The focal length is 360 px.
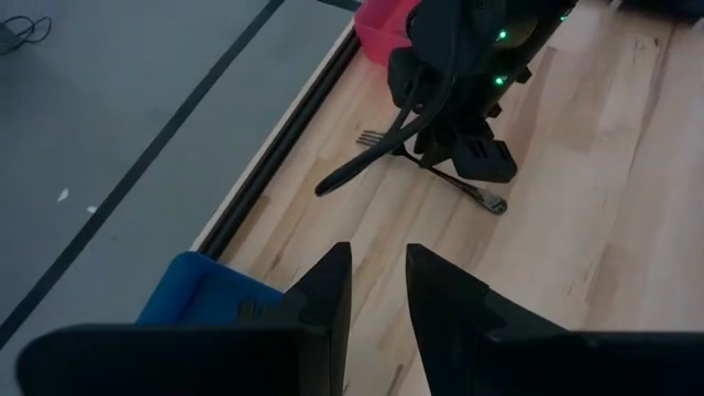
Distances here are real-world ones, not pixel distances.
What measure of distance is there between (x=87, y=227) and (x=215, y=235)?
1.376 metres

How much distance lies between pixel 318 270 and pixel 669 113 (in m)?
0.548

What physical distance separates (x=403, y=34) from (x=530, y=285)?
0.388 m

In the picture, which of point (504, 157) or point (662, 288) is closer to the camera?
point (504, 157)

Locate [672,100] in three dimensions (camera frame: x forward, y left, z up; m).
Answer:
(0.444, -0.401, 0.127)

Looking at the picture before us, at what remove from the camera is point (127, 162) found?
1548mm

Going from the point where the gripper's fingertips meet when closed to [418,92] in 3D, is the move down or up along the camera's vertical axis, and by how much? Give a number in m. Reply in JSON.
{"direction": "up", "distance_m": 0.107}

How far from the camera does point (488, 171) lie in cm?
29.6

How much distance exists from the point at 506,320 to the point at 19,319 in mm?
1834

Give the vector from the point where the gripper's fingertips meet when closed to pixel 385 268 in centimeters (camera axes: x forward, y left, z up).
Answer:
(29.1, -2.5, -5.7)

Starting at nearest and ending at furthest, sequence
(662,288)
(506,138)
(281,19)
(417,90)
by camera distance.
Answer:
1. (417,90)
2. (662,288)
3. (506,138)
4. (281,19)

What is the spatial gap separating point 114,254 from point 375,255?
1374 mm

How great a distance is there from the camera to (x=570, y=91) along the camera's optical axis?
18.33 inches

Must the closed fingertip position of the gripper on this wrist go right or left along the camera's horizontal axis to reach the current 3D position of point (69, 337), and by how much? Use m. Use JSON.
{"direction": "left", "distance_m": 0.038}

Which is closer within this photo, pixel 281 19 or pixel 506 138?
pixel 506 138

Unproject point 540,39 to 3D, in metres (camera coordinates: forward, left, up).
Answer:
(0.271, -0.143, 0.125)

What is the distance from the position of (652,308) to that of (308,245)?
0.366 meters

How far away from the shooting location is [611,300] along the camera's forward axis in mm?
362

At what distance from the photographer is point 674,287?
14.19 inches

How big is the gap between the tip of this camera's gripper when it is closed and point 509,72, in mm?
251

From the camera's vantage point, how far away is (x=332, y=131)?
1.580 feet

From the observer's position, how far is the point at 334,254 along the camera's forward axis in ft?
0.307

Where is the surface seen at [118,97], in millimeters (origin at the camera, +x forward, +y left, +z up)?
(1704, 1141, 504)

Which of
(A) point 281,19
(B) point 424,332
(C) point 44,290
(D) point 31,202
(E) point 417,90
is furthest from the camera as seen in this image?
(A) point 281,19

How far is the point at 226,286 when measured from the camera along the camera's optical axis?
410 millimetres

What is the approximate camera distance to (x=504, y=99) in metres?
0.473

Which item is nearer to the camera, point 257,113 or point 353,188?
point 353,188
